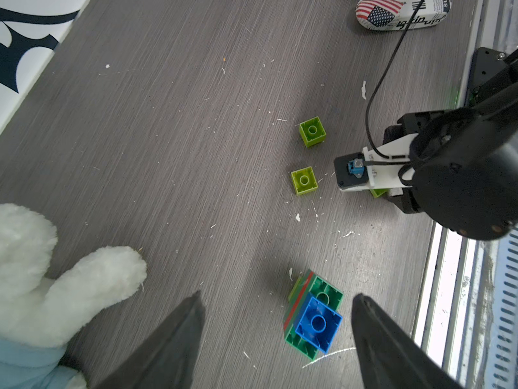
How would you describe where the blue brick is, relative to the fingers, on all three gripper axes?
4.1 cm to the right; 10.3 cm down; 6.4 cm forward
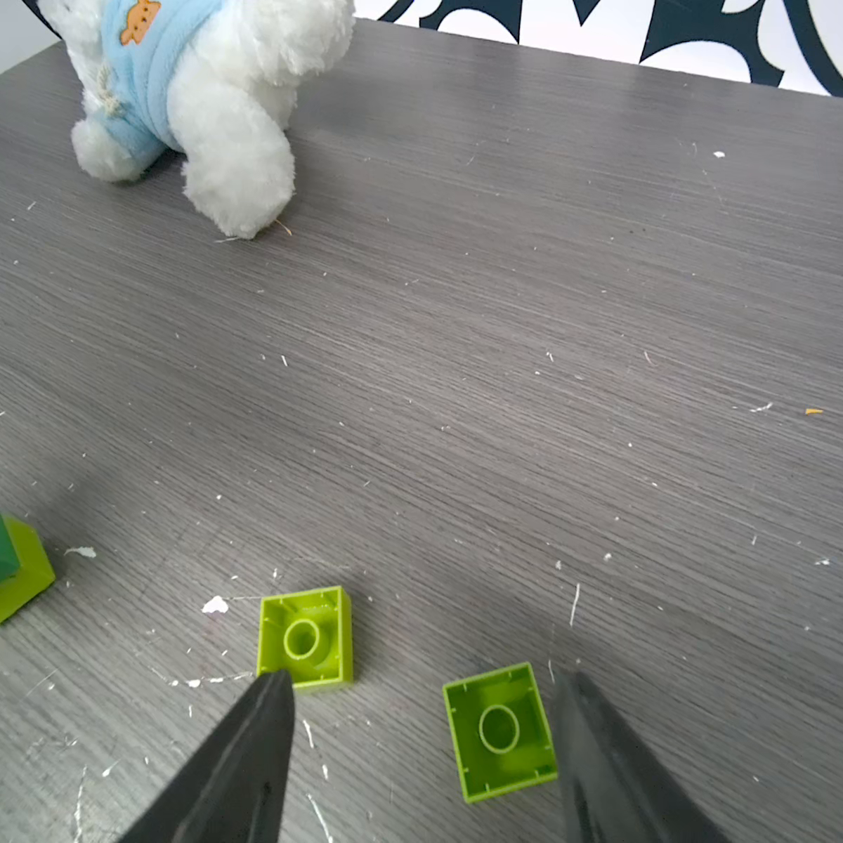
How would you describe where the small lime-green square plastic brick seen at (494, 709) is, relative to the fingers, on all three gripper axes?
2.1 cm to the right; 6.4 cm down; 4.0 cm forward
